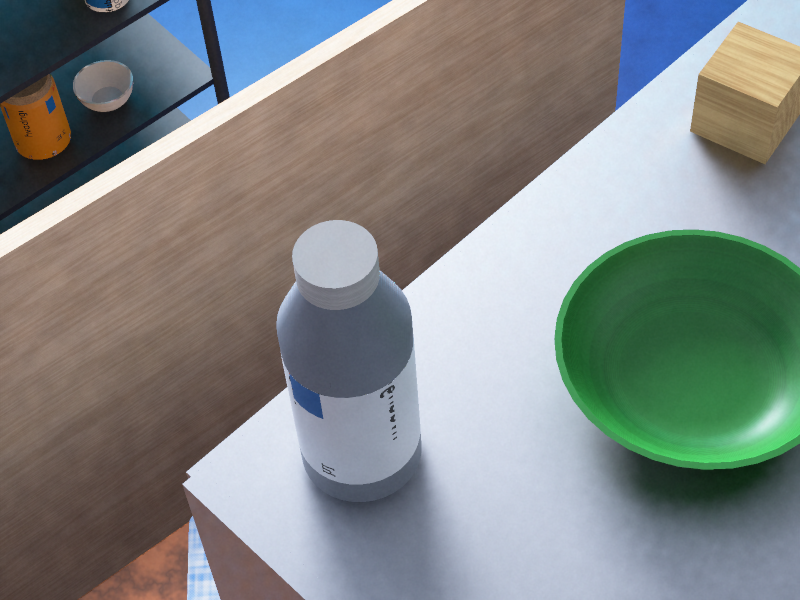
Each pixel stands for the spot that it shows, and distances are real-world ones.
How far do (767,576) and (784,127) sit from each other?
0.23 metres

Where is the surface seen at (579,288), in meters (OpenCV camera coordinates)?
(0.076, -0.005, 0.677)

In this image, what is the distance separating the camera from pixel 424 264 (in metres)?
1.69

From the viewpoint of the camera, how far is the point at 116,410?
1.49 metres

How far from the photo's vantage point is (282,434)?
672 millimetres

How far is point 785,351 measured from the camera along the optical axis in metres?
0.67

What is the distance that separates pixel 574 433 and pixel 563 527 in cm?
4.4

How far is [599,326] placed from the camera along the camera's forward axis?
68.3 centimetres

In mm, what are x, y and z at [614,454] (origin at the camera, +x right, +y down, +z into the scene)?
(89, 64, 658)

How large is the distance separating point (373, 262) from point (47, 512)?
1.05 m

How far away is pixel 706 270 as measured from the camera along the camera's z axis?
693mm

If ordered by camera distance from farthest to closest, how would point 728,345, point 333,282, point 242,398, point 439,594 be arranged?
point 242,398, point 728,345, point 439,594, point 333,282

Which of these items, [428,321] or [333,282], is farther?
[428,321]

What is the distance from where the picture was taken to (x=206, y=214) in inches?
54.52

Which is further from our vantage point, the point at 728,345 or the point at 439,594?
the point at 728,345

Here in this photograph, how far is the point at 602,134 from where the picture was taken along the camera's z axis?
0.76m

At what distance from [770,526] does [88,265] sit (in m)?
0.81

